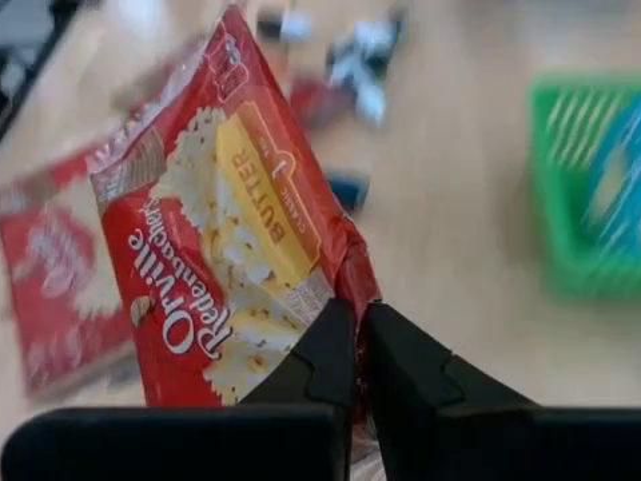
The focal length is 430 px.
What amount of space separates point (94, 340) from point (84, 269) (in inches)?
2.12

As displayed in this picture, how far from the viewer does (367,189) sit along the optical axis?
269 mm

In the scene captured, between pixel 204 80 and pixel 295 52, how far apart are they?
0.724 ft

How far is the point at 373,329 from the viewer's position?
8.8 centimetres

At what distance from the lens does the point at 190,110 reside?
0.163 meters

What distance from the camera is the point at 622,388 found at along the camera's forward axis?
196 mm

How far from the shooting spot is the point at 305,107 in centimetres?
29.7

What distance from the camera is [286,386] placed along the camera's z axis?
0.208ft

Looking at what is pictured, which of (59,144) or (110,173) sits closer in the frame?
(110,173)

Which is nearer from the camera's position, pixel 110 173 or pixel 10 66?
pixel 110 173

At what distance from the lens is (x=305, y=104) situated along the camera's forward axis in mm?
298

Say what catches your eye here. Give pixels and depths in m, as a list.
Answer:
- popcorn bag [338,289]: 0.108 m

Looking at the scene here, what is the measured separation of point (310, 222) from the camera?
11.7 cm

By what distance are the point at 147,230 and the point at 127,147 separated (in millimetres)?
51

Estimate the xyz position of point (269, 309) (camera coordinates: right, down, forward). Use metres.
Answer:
(-0.014, 0.019, 0.120)

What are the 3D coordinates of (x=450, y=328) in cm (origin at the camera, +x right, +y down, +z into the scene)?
(6.6, 4.5, 22.0)

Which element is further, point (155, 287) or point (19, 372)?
point (19, 372)
